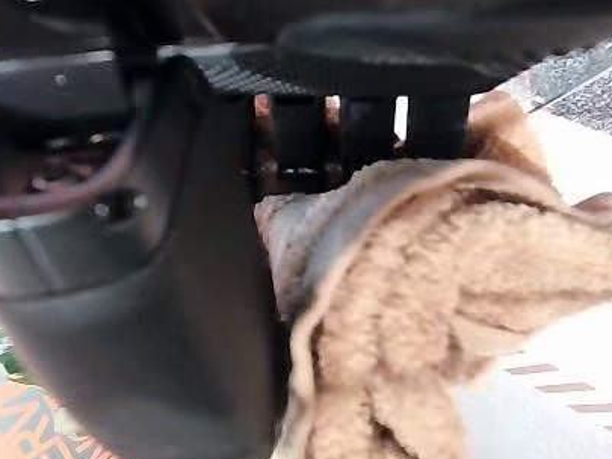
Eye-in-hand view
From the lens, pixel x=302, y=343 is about 95 mm away.
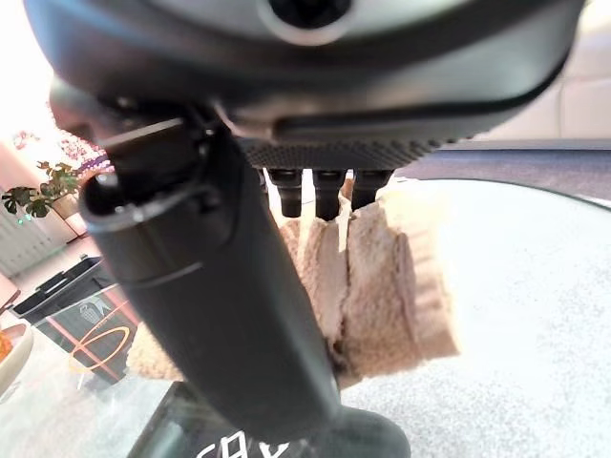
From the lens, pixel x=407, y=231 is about 104 mm away.
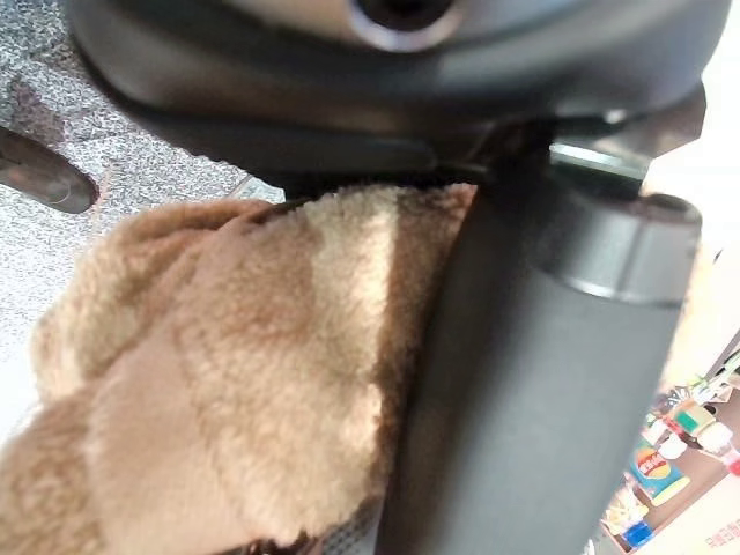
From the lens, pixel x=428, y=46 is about 42 mm away.
